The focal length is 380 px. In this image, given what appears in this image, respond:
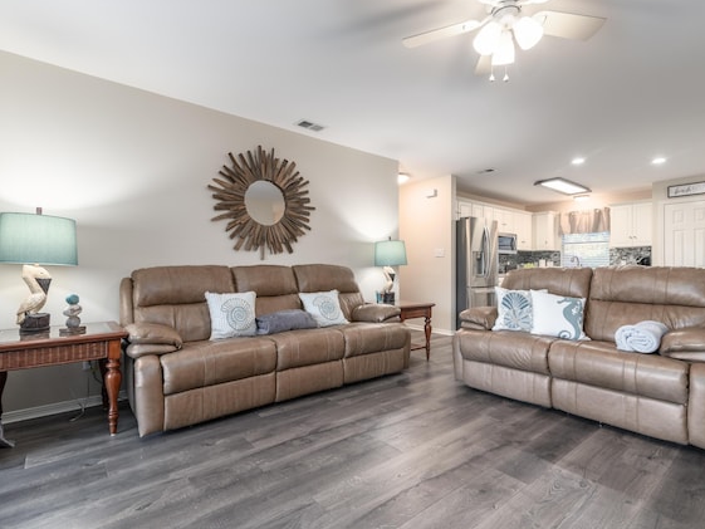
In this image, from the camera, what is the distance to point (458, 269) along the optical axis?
5595mm

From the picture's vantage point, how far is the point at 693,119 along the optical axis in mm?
3448

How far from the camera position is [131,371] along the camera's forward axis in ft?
7.99

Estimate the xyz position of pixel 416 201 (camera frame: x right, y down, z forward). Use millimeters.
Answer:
(1043, -1020, 6072)

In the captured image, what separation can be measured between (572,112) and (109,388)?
418cm

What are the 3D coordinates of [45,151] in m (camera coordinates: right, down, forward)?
(-2.18, -0.81, 2.73)

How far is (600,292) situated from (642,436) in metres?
1.12

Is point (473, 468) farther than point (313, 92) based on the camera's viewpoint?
No

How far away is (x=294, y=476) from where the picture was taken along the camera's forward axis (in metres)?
1.87

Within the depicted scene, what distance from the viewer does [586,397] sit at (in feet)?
8.05

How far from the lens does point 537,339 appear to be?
107 inches

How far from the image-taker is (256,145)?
12.3ft

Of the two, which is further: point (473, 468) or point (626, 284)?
point (626, 284)

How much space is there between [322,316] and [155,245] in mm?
1551

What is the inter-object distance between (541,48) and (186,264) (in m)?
3.17

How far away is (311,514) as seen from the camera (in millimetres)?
1587

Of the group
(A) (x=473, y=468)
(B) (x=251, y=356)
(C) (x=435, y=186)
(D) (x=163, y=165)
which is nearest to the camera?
(A) (x=473, y=468)

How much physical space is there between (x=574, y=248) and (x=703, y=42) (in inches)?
221

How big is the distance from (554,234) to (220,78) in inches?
272

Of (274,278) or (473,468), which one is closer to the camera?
(473,468)

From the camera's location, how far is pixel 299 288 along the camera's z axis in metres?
3.72

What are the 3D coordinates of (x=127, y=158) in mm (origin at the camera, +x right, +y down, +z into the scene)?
(-1807, -849, 3059)

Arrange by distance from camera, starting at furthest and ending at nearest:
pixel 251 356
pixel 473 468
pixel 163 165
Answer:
1. pixel 163 165
2. pixel 251 356
3. pixel 473 468
